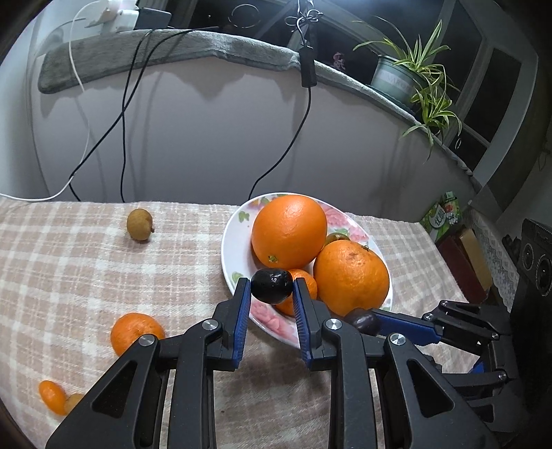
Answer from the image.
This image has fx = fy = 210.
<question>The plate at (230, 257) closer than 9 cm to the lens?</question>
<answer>no</answer>
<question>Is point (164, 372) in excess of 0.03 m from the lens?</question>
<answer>yes</answer>
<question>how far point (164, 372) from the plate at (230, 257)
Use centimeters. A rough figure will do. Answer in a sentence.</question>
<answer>The segment joining point (164, 372) and the plate at (230, 257) has a length of 11 cm.</answer>
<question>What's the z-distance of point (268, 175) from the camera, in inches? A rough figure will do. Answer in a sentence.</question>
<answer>From the viewpoint of this photo, point (268, 175) is 16 in away.</answer>
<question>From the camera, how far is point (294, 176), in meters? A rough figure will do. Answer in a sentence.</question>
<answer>From where the picture was taken, point (294, 176) is about 0.43 m away.</answer>
